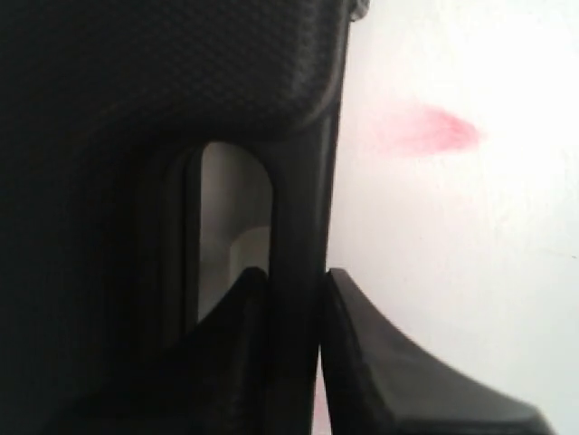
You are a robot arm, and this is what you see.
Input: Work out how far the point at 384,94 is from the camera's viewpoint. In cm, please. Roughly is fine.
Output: ~14 centimetres
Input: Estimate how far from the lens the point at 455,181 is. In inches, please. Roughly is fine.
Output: ~6 inches
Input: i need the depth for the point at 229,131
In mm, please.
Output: ~86 millimetres
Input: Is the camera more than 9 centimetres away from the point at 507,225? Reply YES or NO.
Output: YES
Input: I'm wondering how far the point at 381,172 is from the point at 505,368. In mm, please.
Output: ~87 millimetres
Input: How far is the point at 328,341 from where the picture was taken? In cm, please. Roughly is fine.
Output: ~8 centimetres
